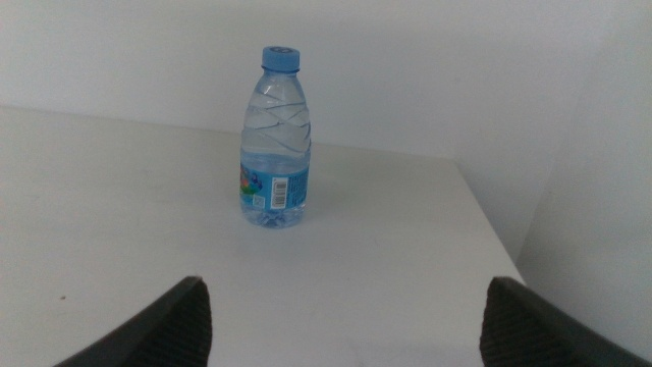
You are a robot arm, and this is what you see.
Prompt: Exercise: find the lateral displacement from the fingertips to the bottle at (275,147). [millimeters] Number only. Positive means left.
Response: 52

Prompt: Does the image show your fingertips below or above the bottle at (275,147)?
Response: below

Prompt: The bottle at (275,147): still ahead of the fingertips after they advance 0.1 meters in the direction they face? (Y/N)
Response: Y

